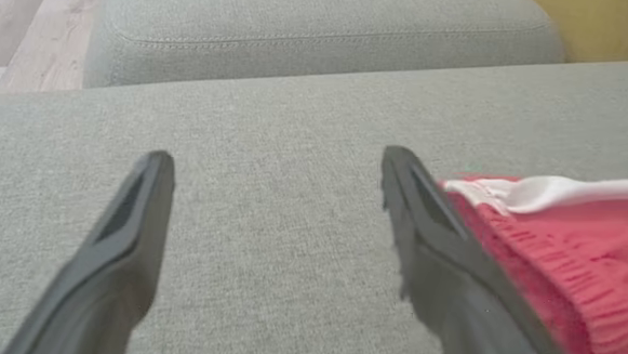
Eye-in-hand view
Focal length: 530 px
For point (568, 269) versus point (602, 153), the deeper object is point (602, 153).
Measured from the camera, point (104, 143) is 303 mm away.
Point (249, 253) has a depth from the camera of 239 mm.
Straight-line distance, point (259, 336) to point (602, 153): 235 mm.
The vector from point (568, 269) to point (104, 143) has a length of 244 mm.
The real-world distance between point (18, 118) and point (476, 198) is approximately 280 mm.
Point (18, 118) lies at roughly 326 mm from the camera.
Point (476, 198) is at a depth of 228 mm.
